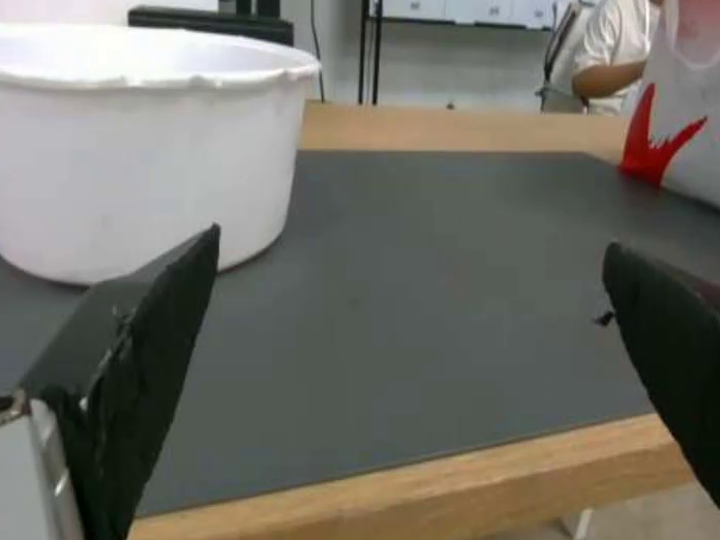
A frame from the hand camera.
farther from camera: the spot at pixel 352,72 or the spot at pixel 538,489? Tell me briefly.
The spot at pixel 352,72 is the farther one.
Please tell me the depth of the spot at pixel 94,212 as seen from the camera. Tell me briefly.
It's roughly 27.8 cm from the lens.
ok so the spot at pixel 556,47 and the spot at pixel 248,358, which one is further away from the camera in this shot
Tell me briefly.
The spot at pixel 556,47 lies farther out.
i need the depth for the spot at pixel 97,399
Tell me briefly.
Estimated at 8.0 cm.
